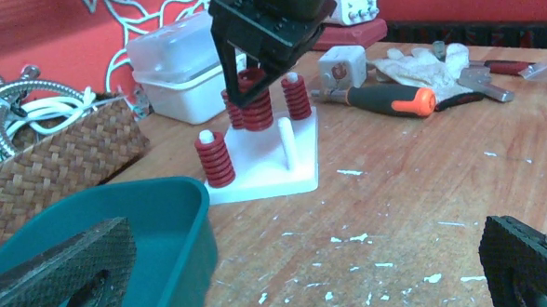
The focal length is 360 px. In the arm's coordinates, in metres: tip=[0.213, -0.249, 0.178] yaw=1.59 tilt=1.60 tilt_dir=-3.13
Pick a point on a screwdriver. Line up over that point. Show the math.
Screwdriver: pixel (395, 100)
Going straight down, the gripper lands: below the image
Error right in the image ≈ 0.083 m
Error up in the image ≈ 0.337 m
Image right, in the arm's axes = (cos(yaw), sin(yaw)) = (cos(1.59), sin(1.59)) = (-0.019, 1.000)
Image up, in the arm's axes = (-sin(yaw), cos(yaw)) = (-1.000, -0.019)
Move = error right · image right + error up · image up = 0.083 · (-0.019, 1.000) + 0.337 · (-1.000, -0.019) = (-0.339, 0.077) m
Goal = tip + move = (0.213, -0.249) + (-0.339, 0.077) = (-0.126, -0.172) m
Length of the move = √((-0.339)² + 0.077²) = 0.348 m
Lined up to begin with (within 0.02 m)? 0.348 ≥ 0.02, so no
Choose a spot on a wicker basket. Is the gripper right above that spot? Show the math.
Wicker basket: pixel (75, 158)
Going straight down, the gripper lands: below the image
Error right in the image ≈ -0.294 m
Error up in the image ≈ 0.279 m
Image right, in the arm's axes = (cos(yaw), sin(yaw)) = (cos(1.59), sin(1.59)) = (-0.019, 1.000)
Image up, in the arm's axes = (-sin(yaw), cos(yaw)) = (-1.000, -0.019)
Move = error right · image right + error up · image up = -0.294 · (-0.019, 1.000) + 0.279 · (-1.000, -0.019) = (-0.273, -0.299) m
Goal = tip + move = (0.213, -0.249) + (-0.273, -0.299) = (-0.060, -0.548) m
Length of the move = √((-0.273)² + (-0.299)²) = 0.405 m
Lined up (within 0.02 m)? 0.405 ≥ 0.02, so no
